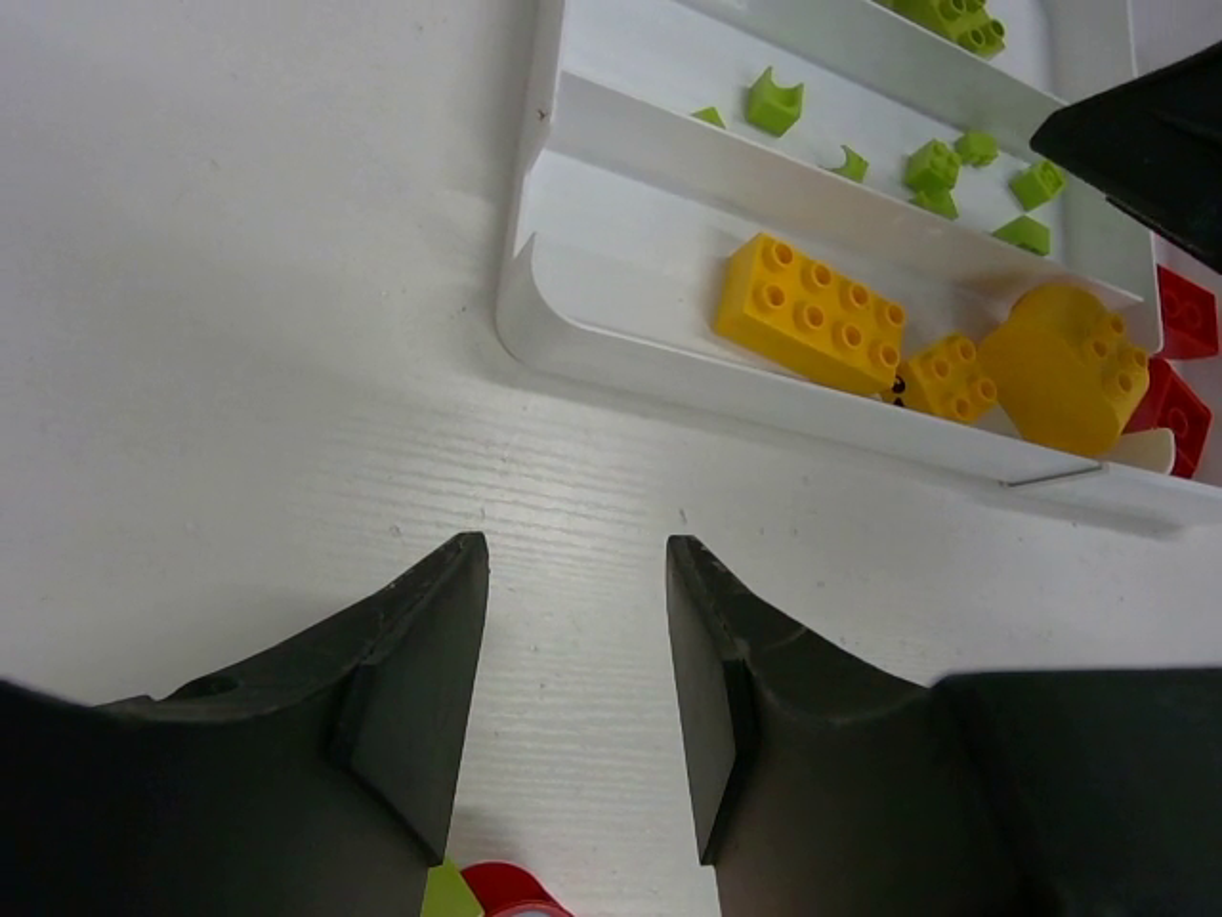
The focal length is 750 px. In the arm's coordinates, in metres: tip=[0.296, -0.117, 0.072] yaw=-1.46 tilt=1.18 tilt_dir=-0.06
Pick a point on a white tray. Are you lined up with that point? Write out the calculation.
White tray: pixel (638, 195)
Spot straight below the gripper: (497, 583)
Gap right in the image ≈ 0.042 m
Gap up in the image ≈ 0.131 m
Image right, in the arm's axes = (cos(yaw), sin(yaw)) = (cos(-1.46), sin(-1.46)) = (0.111, -0.994)
Image up, in the arm's axes = (-sin(yaw), cos(yaw)) = (0.994, 0.111)
Move = gap right * image right + gap up * image up = 0.042 * (0.111, -0.994) + 0.131 * (0.994, 0.111) = (0.135, -0.027) m
New position = tip + move = (0.296, -0.117) + (0.135, -0.027) = (0.431, -0.144) m
Length of the move = sqrt(0.135^2 + (-0.027)^2) = 0.138 m
Lined up (within 0.02 m)? 0.138 >= 0.02, so no
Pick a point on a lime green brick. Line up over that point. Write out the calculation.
Lime green brick: pixel (774, 106)
Spot straight below the gripper: (497, 583)
Gap right in the image ≈ 0.090 m
Gap up in the image ≈ 0.173 m
Image right, in the arm's axes = (cos(yaw), sin(yaw)) = (cos(-1.46), sin(-1.46)) = (0.111, -0.994)
Image up, in the arm's axes = (-sin(yaw), cos(yaw)) = (0.994, 0.111)
Move = gap right * image right + gap up * image up = 0.090 * (0.111, -0.994) + 0.173 * (0.994, 0.111) = (0.182, -0.070) m
New position = tip + move = (0.296, -0.117) + (0.182, -0.070) = (0.478, -0.187) m
Length of the move = sqrt(0.182^2 + (-0.070)^2) = 0.195 m
Lined up before moving (within 0.02 m)? 0.195 >= 0.02, so no
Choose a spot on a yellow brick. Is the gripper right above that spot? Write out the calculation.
Yellow brick: pixel (791, 310)
Spot straight below the gripper: (497, 583)
Gap right in the image ≈ 0.088 m
Gap up in the image ≈ 0.090 m
Image right, in the arm's axes = (cos(yaw), sin(yaw)) = (cos(-1.46), sin(-1.46)) = (0.111, -0.994)
Image up, in the arm's axes = (-sin(yaw), cos(yaw)) = (0.994, 0.111)
Move = gap right * image right + gap up * image up = 0.088 * (0.111, -0.994) + 0.090 * (0.994, 0.111) = (0.099, -0.077) m
New position = tip + move = (0.296, -0.117) + (0.099, -0.077) = (0.395, -0.194) m
Length of the move = sqrt(0.099^2 + (-0.077)^2) = 0.125 m
Lined up (within 0.02 m)? 0.125 >= 0.02, so no
